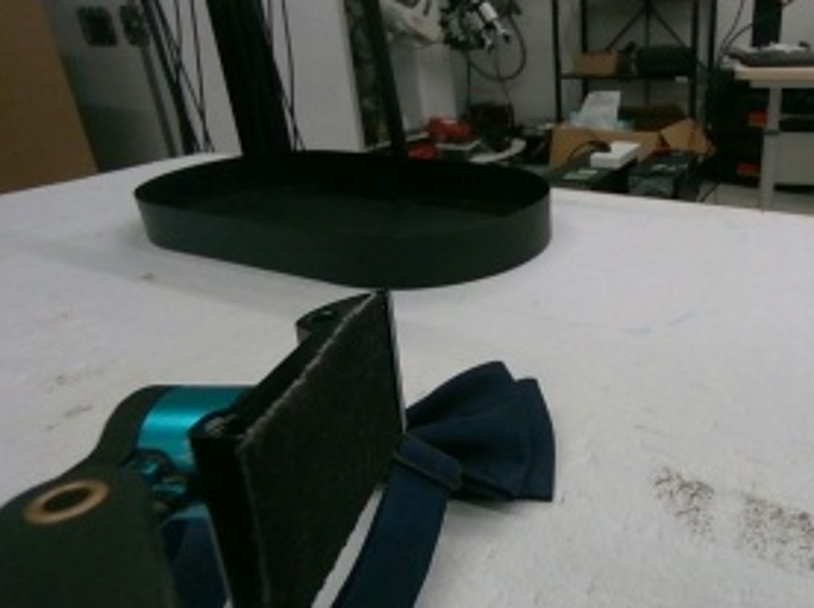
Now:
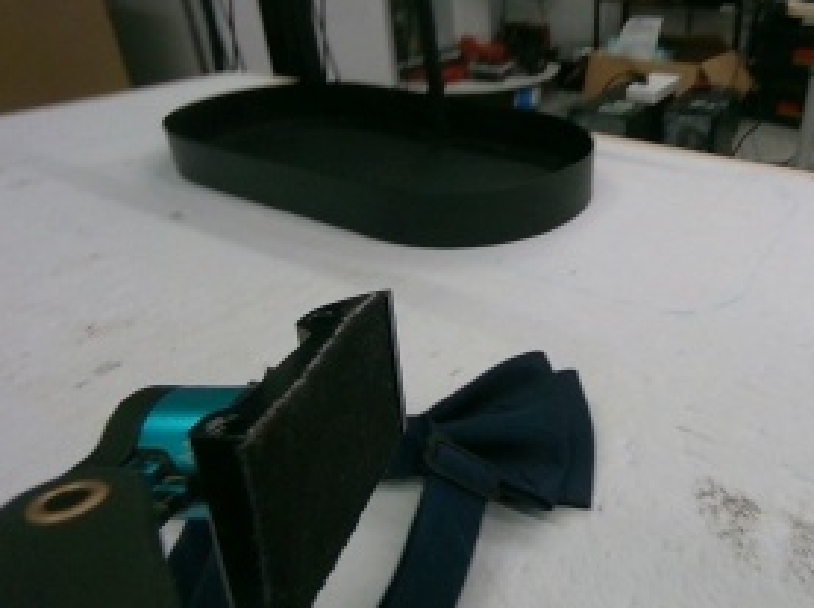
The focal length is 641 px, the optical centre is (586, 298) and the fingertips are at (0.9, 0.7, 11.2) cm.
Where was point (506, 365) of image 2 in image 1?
[469, 374]
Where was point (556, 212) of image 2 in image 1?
[518, 252]
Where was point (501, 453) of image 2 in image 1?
[466, 452]
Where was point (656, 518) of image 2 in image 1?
[616, 505]
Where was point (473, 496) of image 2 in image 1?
[437, 484]
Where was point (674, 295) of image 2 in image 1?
[630, 316]
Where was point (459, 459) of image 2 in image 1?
[425, 450]
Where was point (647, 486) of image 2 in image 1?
[607, 478]
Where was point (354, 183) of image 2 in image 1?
[321, 232]
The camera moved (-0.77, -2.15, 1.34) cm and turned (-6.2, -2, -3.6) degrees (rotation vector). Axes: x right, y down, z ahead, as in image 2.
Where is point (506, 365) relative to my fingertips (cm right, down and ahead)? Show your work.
In image 1: (469, 374)
Lens distortion: small
Corrected for the turn = (469, 374) rotated by (6.2, 2, 3.6) degrees = (490, 297)
Parallax in y = 297 − 365 = -68 px
Pixels from centre = 297 − 298 = -1 px
Depth = (focal length × move down − pixels from centre × move ahead) ÷ parallax = (641 × (-2.15) − (-1) × 1.34) ÷ (-68) = (-1378.15 − (-1.34)) ÷ (-68) = -1376.81 ÷ (-68) = 20.2 cm
Right of the camera = (x − centre x) × depth ÷ focal length = (506 − 586) × 20.2 ÷ 641 = -2.5 cm
Down from the camera = (y − centre y) × depth ÷ focal length = (365 − 298) × 20.2 ÷ 641 = 2.1 cm
From the fingertips = (right, down, depth) − fingertips = (-2.5, 2.1, 20.2) − (0.9, 0.7, 11.2) = (-3.4, 1.4, 9.0) cm
Between the fingers? no
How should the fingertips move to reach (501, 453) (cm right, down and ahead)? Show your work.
In image 1: (466, 452)
Lens distortion: small
Corrected for the turn = (466, 452) rotated by (6.2, 2, 3.6) degrees = (484, 373)
Parallax in y = 373 − 453 = -80 px
Pixels from centre = 373 − 298 = 75 px
Depth = (focal length × move down − pixels from centre × move ahead) ÷ parallax = (641 × (-2.15) − 75 × 1.34) ÷ (-80) = (-1378.15 − 100.5) ÷ (-80) = -1478.65 ÷ (-80) = 18.5 cm
Right of the camera = (x − centre x) × depth ÷ focal length = (501 − 586) × 18.5 ÷ 641 = -2.5 cm
Down from the camera = (y − centre y) × depth ÷ focal length = (453 − 298) × 18.5 ÷ 641 = 4.5 cm
From the fingertips = (right, down, depth) − fingertips = (-2.5, 4.5, 18.5) − (0.9, 0.7, 11.2) = (-3.4, 3.8, 7.3) cm
Between the fingers? no
